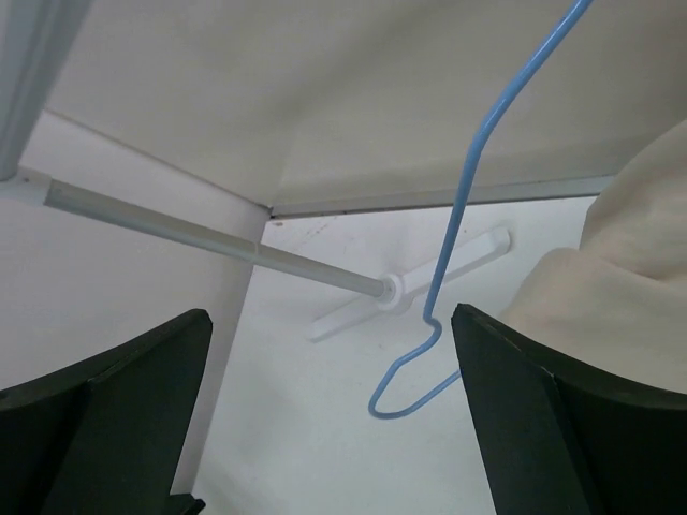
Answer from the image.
### What is the direct line distance between the point at (216,239) and the spot at (258,16), in cm? Return JSON.
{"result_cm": 20.2}

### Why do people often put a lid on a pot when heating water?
A lid keeps the heat in, so the water boils sooner.

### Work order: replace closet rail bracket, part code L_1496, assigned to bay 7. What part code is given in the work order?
The part code is L_1496.

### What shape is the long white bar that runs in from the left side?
Straight and rod-like

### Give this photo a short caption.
Blue hanger near a white rod

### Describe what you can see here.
Two dark gripper fingers frame a bent blue wire or hanger, a pale rod with a round end fitting, and some cream-colored fabric, all against plain white surfaces.

